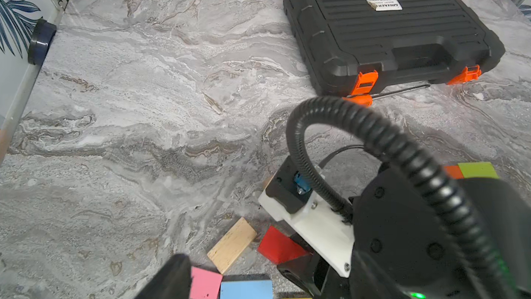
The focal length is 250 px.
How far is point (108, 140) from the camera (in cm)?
37.9
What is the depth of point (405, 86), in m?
0.49
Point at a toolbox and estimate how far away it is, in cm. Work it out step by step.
Position in the image: (385, 28)
Endpoints: (296, 36), (489, 30)
Size in the image = √((489 - 296)² + (36 - 30)²) = 193 px
Physical size ≈ 37.4 cm
Depth = focal length × physical size / size in the image = 250 × 37.4 / 193 = 48.4 cm
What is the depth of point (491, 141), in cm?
44.3
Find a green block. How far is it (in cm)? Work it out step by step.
Position in the image: (479, 168)
Endpoints: (460, 169), (494, 170)
Size in the image = √((494 - 460)² + (170 - 169)²) = 34 px
Physical size ≈ 5.7 cm
Depth = focal length × physical size / size in the image = 250 × 5.7 / 34 = 41.9 cm
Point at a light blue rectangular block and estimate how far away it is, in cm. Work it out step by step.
Position in the image: (243, 296)
Endpoints: (220, 297), (272, 296)
Size in the image = √((272 - 220)² + (297 - 296)²) = 52 px
Physical size ≈ 6.0 cm
Depth = focal length × physical size / size in the image = 250 × 6.0 / 52 = 28.8 cm
